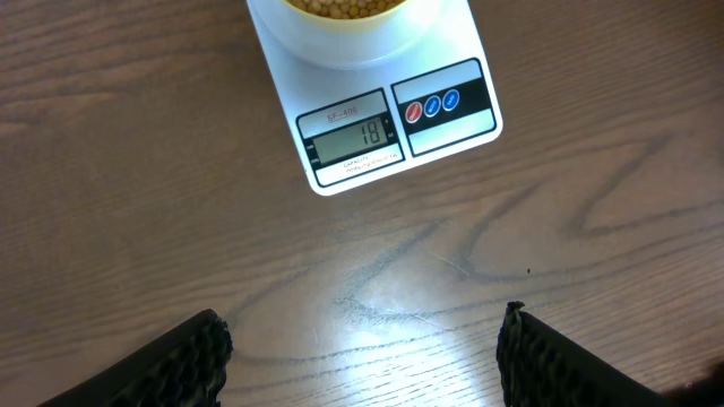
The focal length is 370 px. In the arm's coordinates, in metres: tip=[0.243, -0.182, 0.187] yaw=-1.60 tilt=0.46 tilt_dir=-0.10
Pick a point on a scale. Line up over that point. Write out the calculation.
Scale: pixel (373, 124)
Where the gripper would land: (354, 246)
Error right in the picture ~ 0.012 m
Error up in the picture ~ 0.091 m
Picture right, in the arm's axes = (cos(yaw), sin(yaw)) = (cos(-1.60), sin(-1.60)) = (-0.029, -1.000)
Picture up, in the arm's axes = (-sin(yaw), cos(yaw)) = (1.000, -0.029)
Move = error right * picture right + error up * picture up = 0.012 * (-0.029, -1.000) + 0.091 * (1.000, -0.029) = (0.091, -0.015) m
Target = tip + move = (0.243, -0.182) + (0.091, -0.015) = (0.334, -0.197) m
Distance to move = sqrt(0.091**2 + (-0.015)**2) = 0.092 m
Lined up before the move (within 0.02 m)? 0.092 >= 0.02, so no
